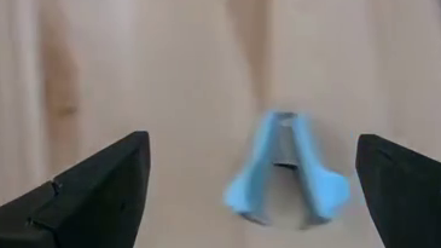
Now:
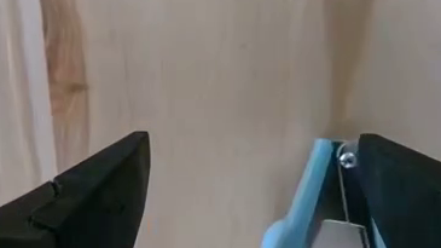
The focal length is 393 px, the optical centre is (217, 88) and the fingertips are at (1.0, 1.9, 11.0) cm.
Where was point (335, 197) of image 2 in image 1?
[277, 148]
